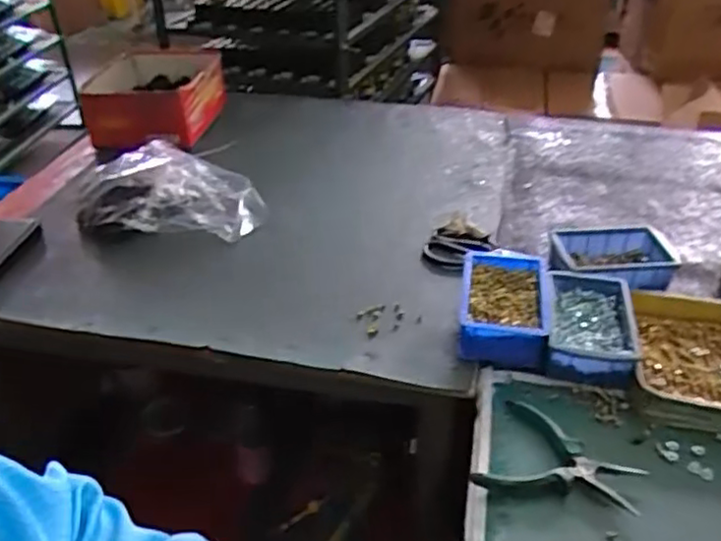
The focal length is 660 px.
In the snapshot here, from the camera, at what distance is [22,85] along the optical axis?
7.555ft

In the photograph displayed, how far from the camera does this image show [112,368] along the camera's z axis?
125.6 centimetres

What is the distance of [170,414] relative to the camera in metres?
1.279

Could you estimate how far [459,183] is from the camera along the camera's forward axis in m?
1.133

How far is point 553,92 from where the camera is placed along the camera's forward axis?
229.2 cm

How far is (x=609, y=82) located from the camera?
2.170m

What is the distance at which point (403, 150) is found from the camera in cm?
123.6

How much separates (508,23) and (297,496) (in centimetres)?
178.7

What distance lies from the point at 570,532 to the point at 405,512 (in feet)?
1.813

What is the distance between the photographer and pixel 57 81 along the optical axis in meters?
2.371

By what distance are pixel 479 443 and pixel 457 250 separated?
1.127 ft

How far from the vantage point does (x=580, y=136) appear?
1284 millimetres

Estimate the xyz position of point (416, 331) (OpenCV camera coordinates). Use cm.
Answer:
(6.8, 7.5, 80.6)

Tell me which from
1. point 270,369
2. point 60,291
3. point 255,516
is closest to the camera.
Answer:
point 270,369

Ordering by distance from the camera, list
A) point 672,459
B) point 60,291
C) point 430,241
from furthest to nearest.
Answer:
point 430,241 → point 60,291 → point 672,459

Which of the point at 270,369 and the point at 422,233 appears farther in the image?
the point at 422,233

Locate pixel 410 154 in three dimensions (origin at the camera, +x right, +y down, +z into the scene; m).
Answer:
(0.093, -0.215, 1.231)

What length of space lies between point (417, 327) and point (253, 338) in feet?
0.657

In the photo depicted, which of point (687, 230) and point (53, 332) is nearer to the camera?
point (53, 332)

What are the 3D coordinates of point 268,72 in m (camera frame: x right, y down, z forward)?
(-0.237, -0.509, 1.702)

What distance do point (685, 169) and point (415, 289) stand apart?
60.8 centimetres

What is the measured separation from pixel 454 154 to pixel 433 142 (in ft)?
0.214
